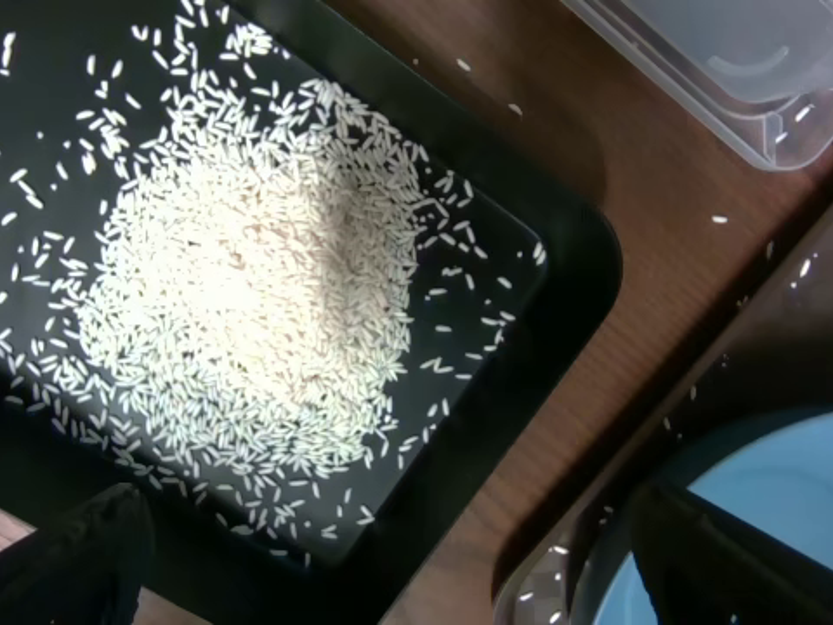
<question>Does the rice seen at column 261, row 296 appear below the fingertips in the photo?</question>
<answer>No.</answer>
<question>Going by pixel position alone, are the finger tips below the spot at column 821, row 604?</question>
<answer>No.</answer>
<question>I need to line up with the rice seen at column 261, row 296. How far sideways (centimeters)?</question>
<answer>It's 4.6 cm left.</answer>
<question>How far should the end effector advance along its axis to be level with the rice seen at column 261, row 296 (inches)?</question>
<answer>About 4.8 in along the axis.</answer>
